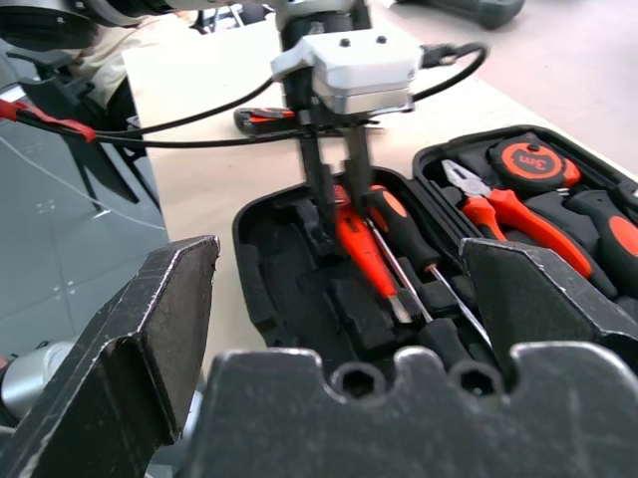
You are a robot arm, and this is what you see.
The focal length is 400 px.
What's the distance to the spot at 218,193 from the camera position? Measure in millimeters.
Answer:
349 millimeters.
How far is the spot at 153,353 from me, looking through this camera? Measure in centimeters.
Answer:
6.0 centimeters.
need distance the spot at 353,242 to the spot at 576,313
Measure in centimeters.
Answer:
20.0 centimeters.
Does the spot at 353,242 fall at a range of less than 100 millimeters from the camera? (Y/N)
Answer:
N.
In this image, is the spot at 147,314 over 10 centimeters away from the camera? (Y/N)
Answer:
N.
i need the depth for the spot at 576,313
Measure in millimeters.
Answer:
61 millimeters.
